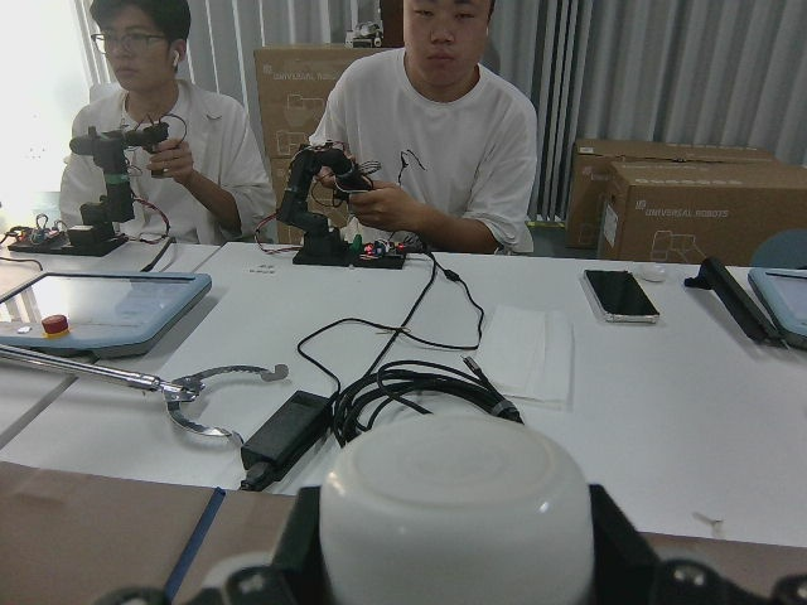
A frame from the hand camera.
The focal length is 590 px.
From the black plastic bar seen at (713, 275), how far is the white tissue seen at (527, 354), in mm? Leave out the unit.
367
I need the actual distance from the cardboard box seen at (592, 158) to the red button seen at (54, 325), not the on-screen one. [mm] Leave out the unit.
2590
